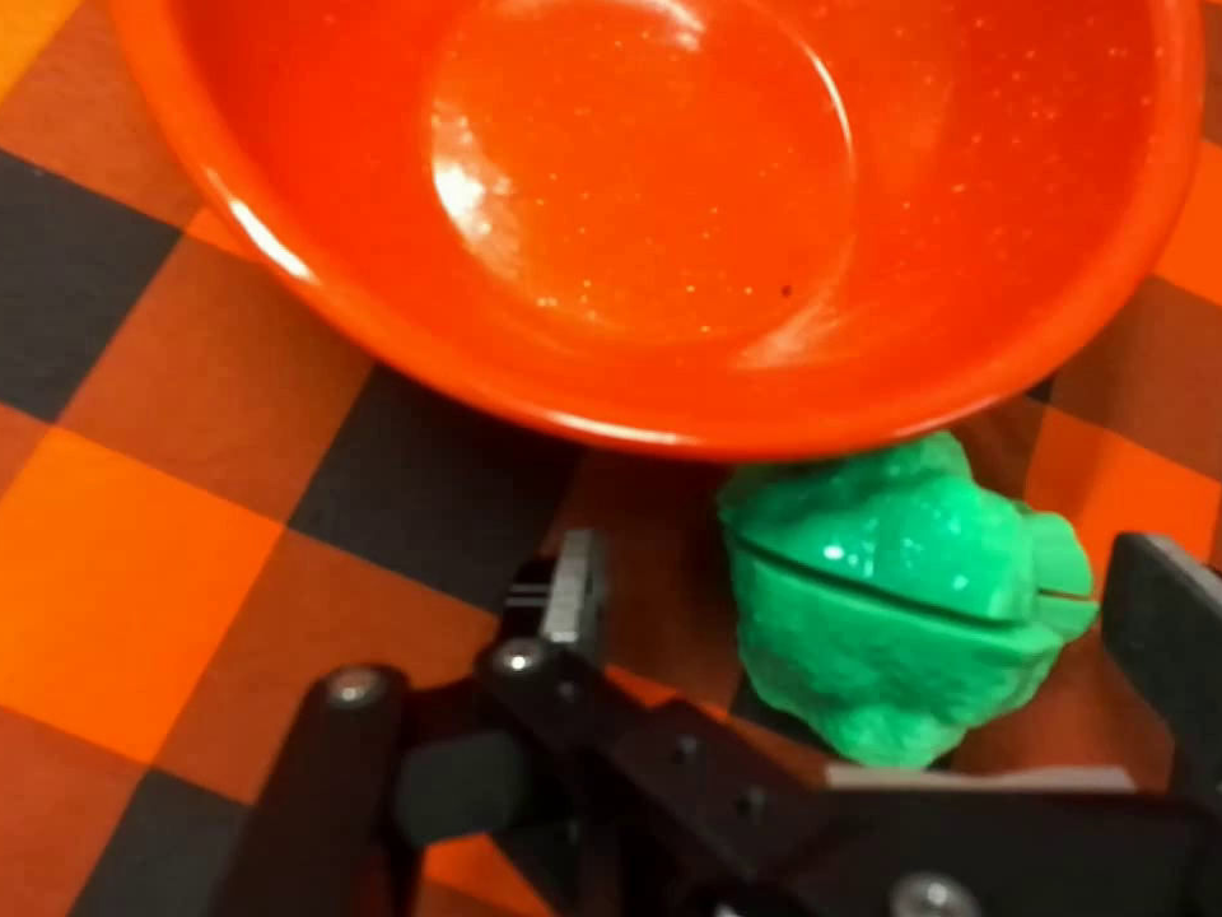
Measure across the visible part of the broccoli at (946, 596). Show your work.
Physical size ≈ 5.4 cm
Edges: (737, 635), (1089, 571)
Size in pixels = √((1089 - 737)² + (635 - 571)²) = 358 px
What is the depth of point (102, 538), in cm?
15.3
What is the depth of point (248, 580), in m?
0.155
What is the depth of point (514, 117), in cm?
18.5
